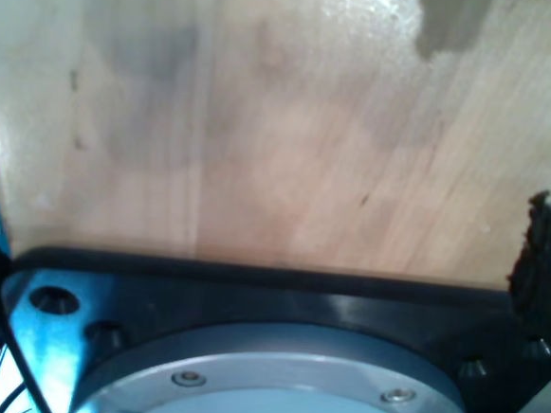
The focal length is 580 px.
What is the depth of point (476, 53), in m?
0.10
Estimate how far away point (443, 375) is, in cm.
15.4
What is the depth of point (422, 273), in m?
0.14
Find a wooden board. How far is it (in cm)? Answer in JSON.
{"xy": [335, 121], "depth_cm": 10.7}
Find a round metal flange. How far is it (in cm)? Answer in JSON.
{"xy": [233, 373], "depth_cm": 14.1}
